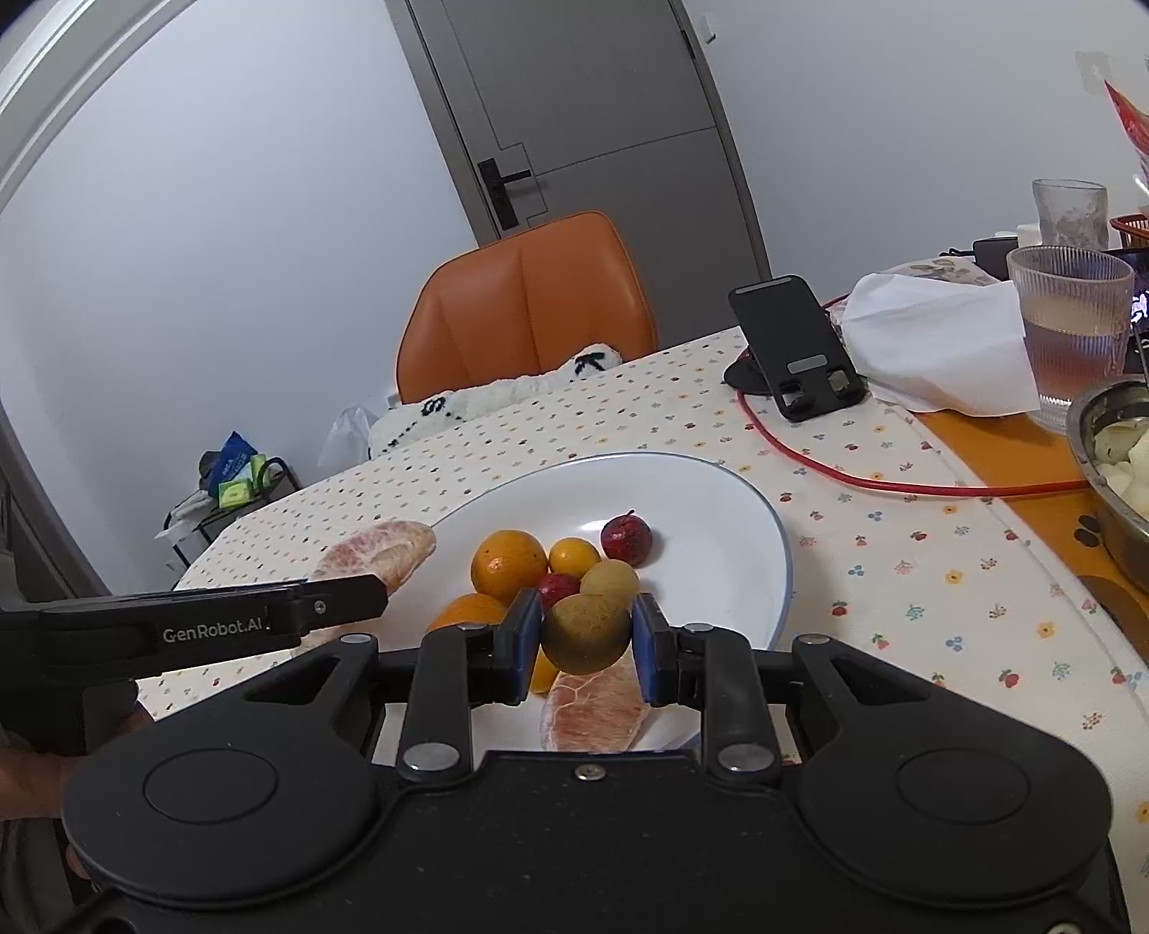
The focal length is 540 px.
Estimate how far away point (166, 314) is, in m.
1.49
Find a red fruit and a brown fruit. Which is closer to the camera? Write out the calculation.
Red fruit: at (628, 539), depth ≈ 25.2 cm
Brown fruit: at (584, 627), depth ≈ 12.2 cm
Depths: 12.2 < 25.2
Closer to the camera: brown fruit
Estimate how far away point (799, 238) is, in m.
1.33
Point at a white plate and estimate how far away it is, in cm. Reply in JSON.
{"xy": [716, 565], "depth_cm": 22.6}
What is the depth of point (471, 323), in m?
0.86
